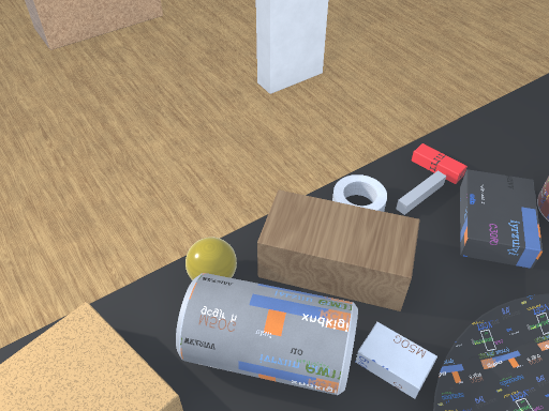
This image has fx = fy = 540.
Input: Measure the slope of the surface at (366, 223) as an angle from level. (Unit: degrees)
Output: ~0 deg
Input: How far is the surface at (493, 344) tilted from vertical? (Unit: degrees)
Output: ~61 deg
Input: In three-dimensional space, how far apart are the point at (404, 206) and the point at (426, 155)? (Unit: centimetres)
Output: ~7.4 cm
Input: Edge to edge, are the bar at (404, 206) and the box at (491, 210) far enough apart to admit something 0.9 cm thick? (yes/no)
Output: yes
